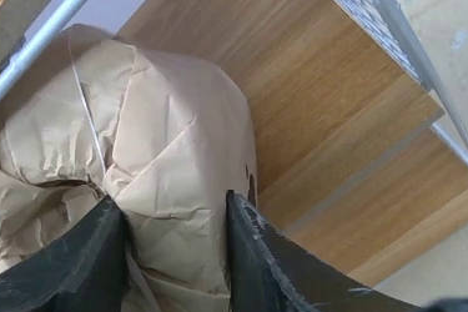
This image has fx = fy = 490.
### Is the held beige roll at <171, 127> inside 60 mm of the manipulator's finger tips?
Yes.

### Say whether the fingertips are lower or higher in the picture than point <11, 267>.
Higher.

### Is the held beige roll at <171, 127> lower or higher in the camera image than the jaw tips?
Higher.

